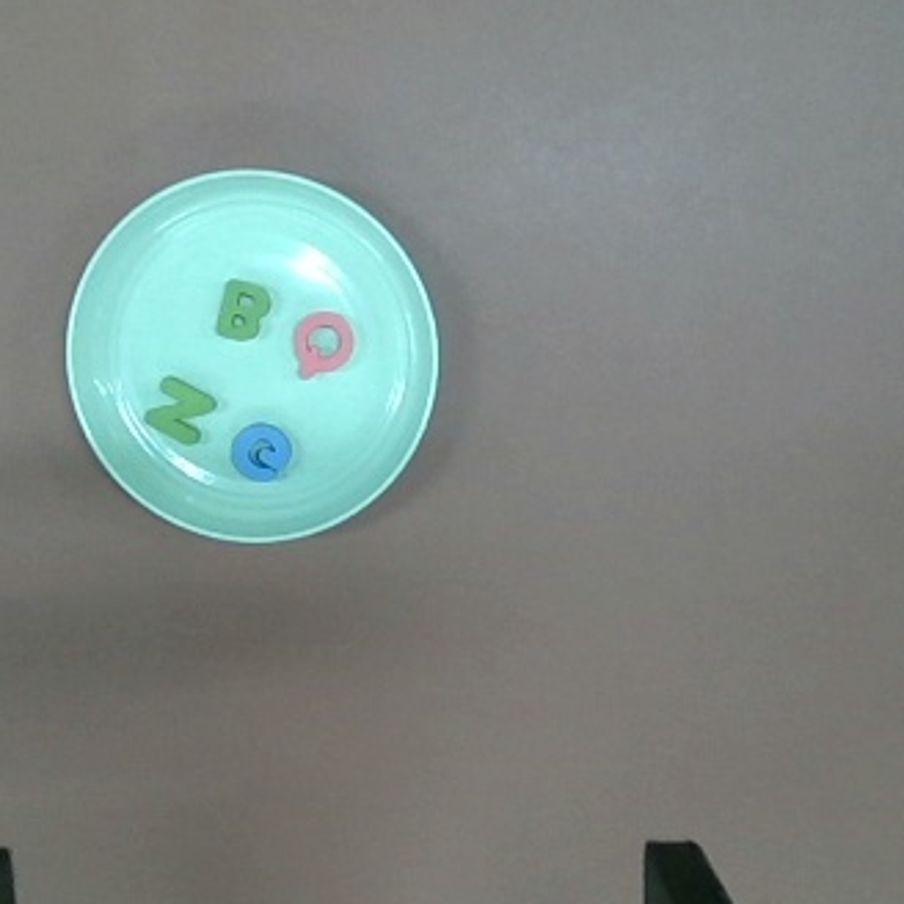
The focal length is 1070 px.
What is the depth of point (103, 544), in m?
0.61
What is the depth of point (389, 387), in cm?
59.0
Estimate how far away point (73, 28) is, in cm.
56.4
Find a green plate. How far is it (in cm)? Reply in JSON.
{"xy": [133, 304], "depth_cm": 58.3}
